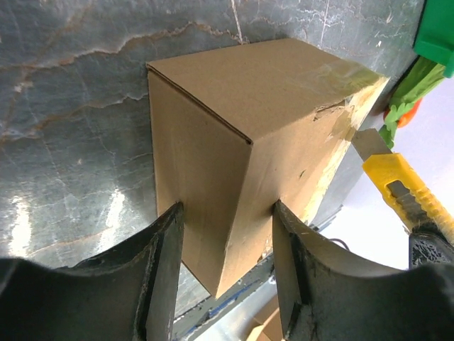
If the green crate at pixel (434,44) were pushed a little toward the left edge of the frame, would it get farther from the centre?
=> no
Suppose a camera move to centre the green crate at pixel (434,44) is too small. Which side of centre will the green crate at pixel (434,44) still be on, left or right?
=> right
